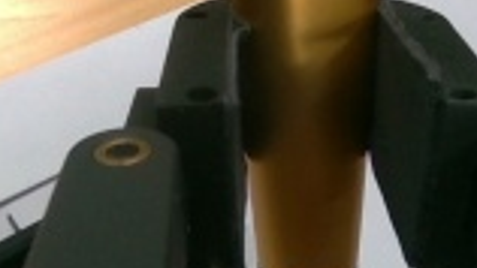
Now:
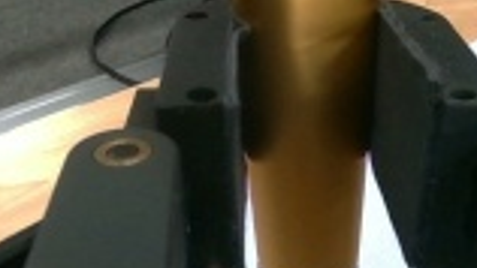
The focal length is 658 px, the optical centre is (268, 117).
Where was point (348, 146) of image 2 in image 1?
on the gripper
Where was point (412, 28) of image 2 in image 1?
on the gripper
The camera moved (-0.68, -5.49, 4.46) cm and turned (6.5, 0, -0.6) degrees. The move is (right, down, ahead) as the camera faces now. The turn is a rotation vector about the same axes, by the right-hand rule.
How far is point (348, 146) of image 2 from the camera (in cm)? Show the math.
Match in image 1: it moves with the camera, so can't triangulate
Depth by eye ≈ 10.9 cm
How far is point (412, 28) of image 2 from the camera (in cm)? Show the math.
Match in image 1: it moves with the camera, so can't triangulate
Depth by eye ≈ 10.1 cm
